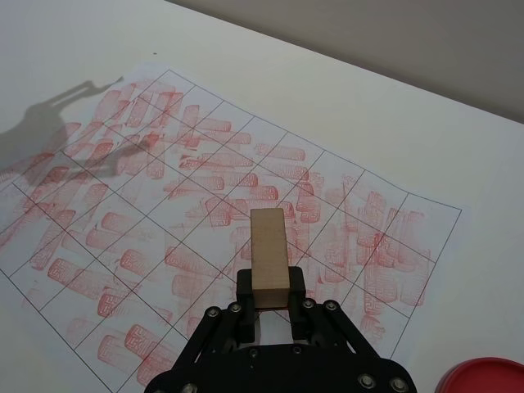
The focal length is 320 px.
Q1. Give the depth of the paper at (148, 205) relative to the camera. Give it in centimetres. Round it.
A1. 22 cm.

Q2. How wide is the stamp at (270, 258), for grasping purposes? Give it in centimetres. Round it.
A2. 2 cm.

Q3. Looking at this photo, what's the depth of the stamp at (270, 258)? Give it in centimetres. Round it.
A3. 17 cm.

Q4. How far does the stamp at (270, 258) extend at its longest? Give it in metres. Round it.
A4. 0.05 m.

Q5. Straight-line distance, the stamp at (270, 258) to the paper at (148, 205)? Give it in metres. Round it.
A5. 0.10 m.

